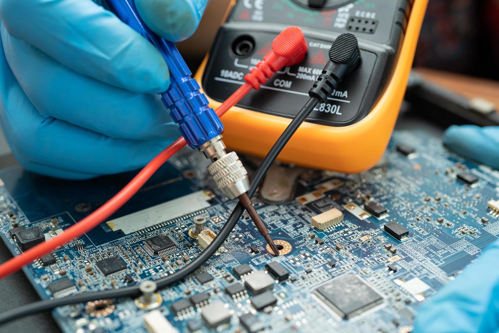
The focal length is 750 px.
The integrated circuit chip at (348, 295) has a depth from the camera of 215 mm.
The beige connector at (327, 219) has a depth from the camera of 248 mm.
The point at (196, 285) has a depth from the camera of 220 mm.
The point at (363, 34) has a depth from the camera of 270 mm.
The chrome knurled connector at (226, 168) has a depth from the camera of 226 mm.
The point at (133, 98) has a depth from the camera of 243 mm.
